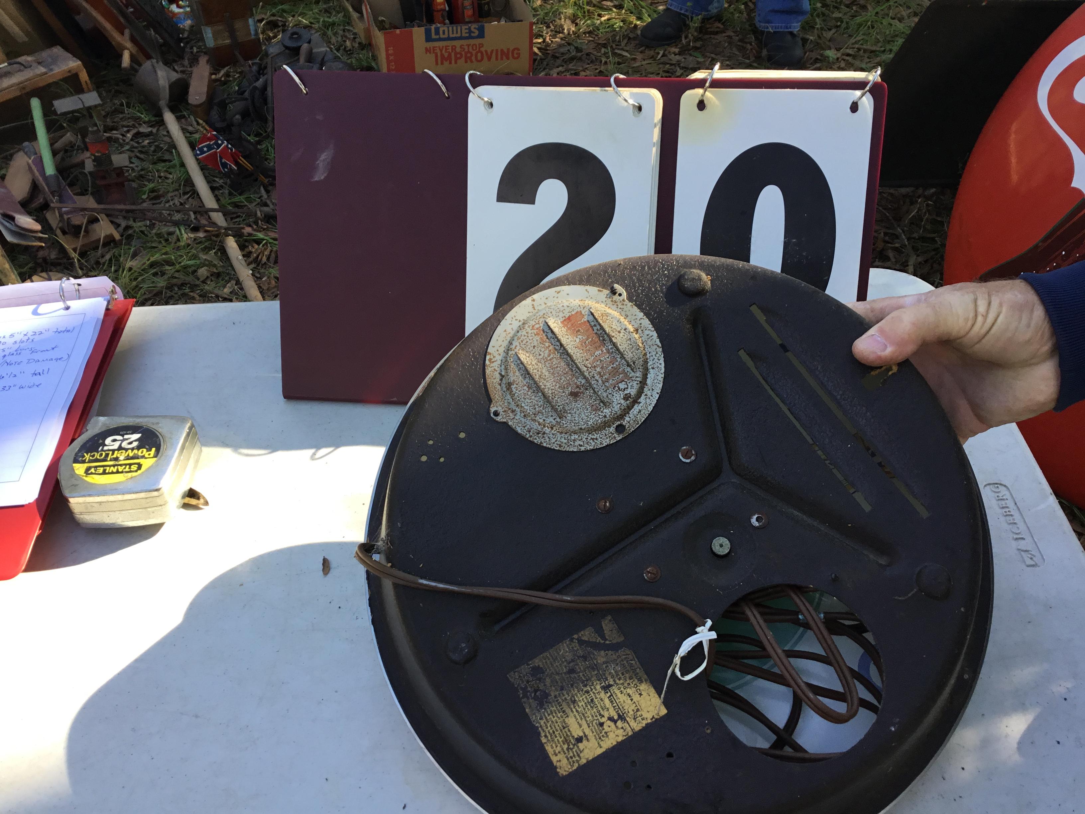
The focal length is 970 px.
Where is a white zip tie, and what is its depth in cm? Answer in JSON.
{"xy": [685, 649], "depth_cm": 50.9}
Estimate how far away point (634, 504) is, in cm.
54.6
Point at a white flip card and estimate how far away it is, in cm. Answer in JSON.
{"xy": [555, 186], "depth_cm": 72.6}
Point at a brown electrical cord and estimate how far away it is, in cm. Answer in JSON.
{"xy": [723, 660], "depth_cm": 53.7}
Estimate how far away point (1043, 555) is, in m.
0.653
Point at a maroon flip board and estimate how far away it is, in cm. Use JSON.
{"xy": [409, 218], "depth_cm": 73.5}
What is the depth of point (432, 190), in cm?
73.2
